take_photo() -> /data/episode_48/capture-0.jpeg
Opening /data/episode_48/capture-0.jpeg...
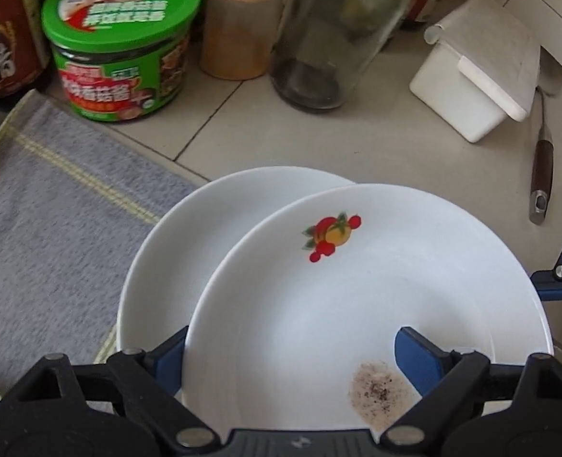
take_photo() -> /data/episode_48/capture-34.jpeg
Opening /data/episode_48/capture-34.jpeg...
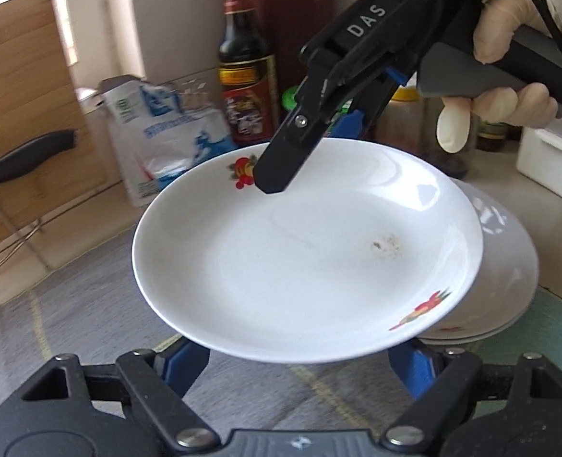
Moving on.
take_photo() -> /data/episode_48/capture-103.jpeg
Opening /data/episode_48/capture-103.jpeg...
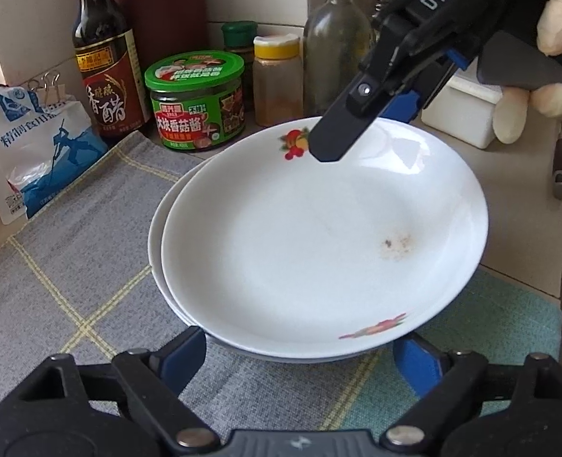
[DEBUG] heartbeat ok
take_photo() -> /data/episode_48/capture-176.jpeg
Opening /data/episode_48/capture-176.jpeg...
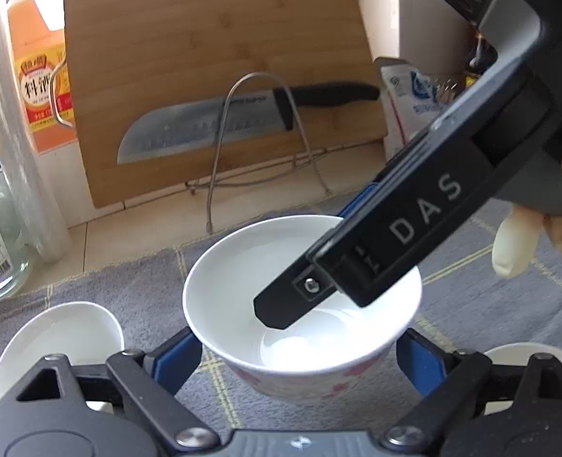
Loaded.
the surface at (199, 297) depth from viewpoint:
156 mm
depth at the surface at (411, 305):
128 mm
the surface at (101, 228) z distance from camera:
406 mm
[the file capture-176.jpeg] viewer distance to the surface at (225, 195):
432 mm
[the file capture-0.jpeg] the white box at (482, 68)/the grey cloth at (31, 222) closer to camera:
the grey cloth
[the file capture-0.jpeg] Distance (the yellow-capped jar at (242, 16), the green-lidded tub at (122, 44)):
90 mm
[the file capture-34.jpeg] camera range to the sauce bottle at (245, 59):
381 mm
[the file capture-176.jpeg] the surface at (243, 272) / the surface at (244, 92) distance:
241 mm
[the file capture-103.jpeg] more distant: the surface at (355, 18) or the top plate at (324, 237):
the surface at (355, 18)
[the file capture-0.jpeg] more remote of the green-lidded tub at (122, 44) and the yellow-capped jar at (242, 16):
the yellow-capped jar
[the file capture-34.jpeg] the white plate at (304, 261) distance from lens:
181 mm
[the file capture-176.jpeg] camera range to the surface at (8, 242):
311 mm
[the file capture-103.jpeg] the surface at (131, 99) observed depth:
348 mm
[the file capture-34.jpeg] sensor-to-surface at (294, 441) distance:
59 mm
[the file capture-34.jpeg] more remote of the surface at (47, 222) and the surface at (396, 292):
the surface at (47, 222)
